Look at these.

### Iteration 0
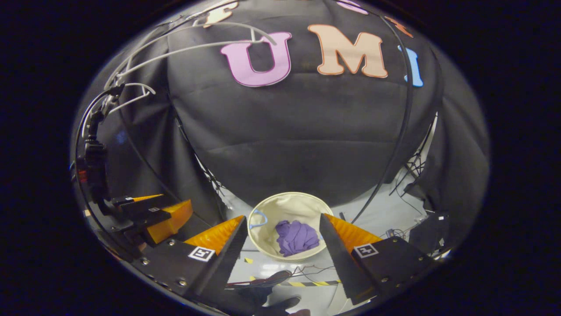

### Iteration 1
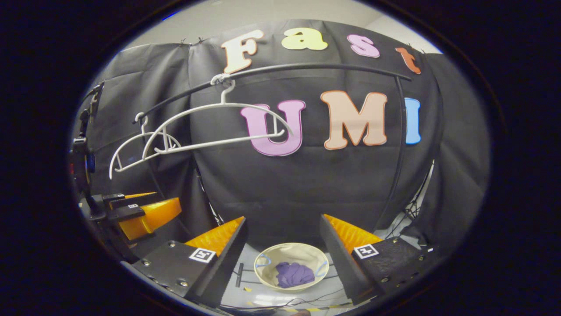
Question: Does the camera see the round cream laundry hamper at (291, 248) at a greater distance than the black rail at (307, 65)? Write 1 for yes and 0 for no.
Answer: 1

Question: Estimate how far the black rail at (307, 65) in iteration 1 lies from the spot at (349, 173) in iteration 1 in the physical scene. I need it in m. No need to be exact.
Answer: 0.60

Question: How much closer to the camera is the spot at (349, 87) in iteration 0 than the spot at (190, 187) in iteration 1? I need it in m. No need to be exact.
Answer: 0.18

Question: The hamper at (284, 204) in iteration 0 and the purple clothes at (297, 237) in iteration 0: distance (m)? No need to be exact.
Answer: 0.27

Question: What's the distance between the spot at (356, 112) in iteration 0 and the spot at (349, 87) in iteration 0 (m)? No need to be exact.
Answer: 0.14

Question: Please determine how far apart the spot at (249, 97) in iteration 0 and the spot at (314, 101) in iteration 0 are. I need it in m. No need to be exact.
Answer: 0.27

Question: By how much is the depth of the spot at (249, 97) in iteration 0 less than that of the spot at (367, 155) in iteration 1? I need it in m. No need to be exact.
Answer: 0.09

